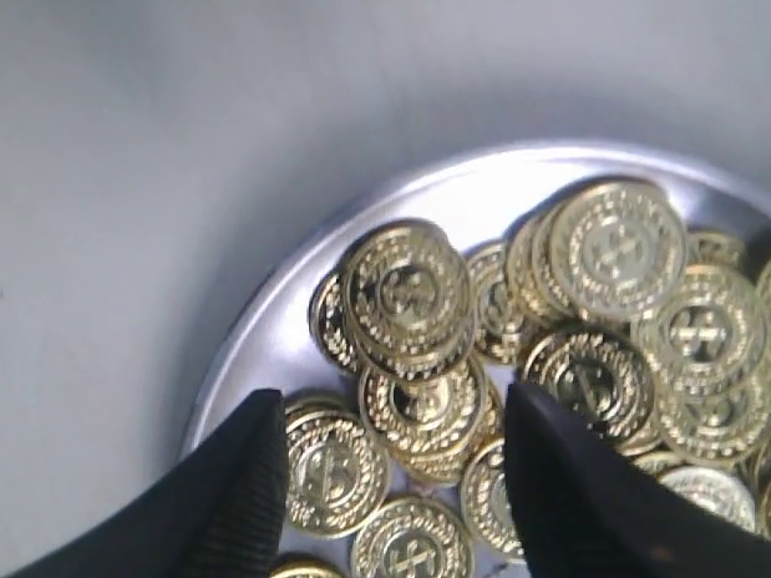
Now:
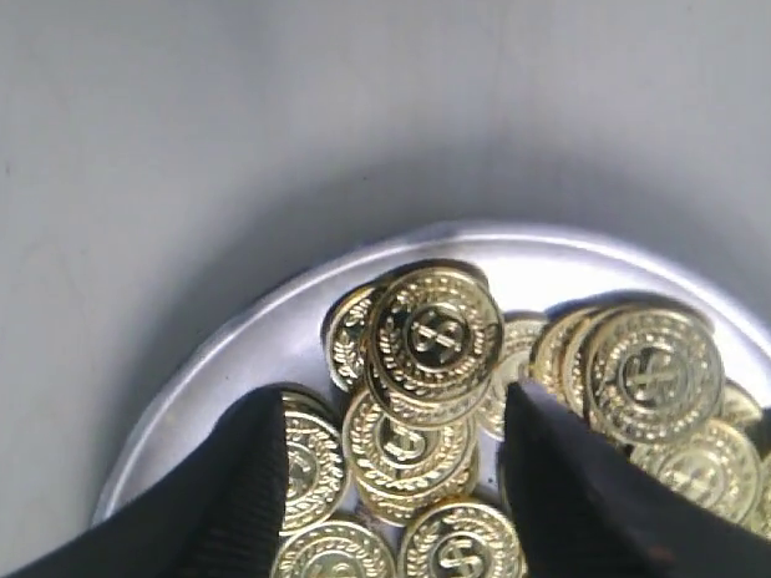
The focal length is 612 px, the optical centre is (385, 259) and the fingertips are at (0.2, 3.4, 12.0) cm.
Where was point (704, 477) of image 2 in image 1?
[708, 324]
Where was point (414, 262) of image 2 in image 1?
[363, 234]
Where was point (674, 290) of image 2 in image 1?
[611, 166]
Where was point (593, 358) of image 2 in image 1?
[557, 257]
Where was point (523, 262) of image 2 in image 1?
[462, 194]
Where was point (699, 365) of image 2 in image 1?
[655, 224]
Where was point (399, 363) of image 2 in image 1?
[384, 330]
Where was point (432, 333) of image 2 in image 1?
[402, 293]
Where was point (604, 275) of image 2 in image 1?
[544, 177]
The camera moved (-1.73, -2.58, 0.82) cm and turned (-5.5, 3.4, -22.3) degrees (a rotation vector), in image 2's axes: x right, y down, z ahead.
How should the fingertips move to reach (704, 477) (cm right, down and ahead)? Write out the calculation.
Same point in image 1: (708, 324)
Lens distortion: small
Corrected for the turn = (708, 324) rotated by (5.5, -3.4, 22.3) degrees = (624, 371)
Disparity in y = 371 - 477 = -106 px
Pixels from centre = 371 - 259 = 112 px
Depth = (focal length * move down - pixels from centre * move ahead) / disparity = (612 * (-2.58) - 112 * 0.82) / (-106) = (-1578.96 - 91.84) / (-106) = -1670.8 / (-106) = 15.8 cm
Right of the camera = (x - centre x) * depth / focal length = (704 - 385) * 15.8 / 612 = 8.2 cm
Down from the camera = (y - centre y) * depth / focal length = (477 - 259) * 15.8 / 612 = 5.6 cm
From the fingertips = (right, down, depth) - fingertips = (8.2, 5.6, 15.8) - (0.2, 3.4, 12.0) = (8.0, 2.2, 3.8) cm
Is that point where the fingertips would close? no
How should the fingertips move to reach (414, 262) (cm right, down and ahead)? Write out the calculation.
Same point in image 1: (363, 234)
Lens distortion: small
Corrected for the turn = (363, 234) rotated by (5.5, -3.4, 22.3) degrees = (350, 162)
Disparity in y = 162 - 262 = -100 px
Pixels from centre = 162 - 259 = -97 px
Depth = (focal length * move down - pixels from centre * move ahead) / disparity = (612 * (-2.58) - (-97) * 0.82) / (-100) = (-1578.96 - (-79.54)) / (-100) = -1499.42 / (-100) = 15.0 cm
Right of the camera = (x - centre x) * depth / focal length = (414 - 385) * 15.0 / 612 = 0.7 cm
Down from the camera = (y - centre y) * depth / focal length = (262 - 259) * 15.0 / 612 = 0.1 cm
From the fingertips = (right, down, depth) - fingertips = (0.7, 0.1, 15.0) - (0.2, 3.4, 12.0) = (0.5, -3.3, 3.0) cm
Is that point where the fingertips would close? no
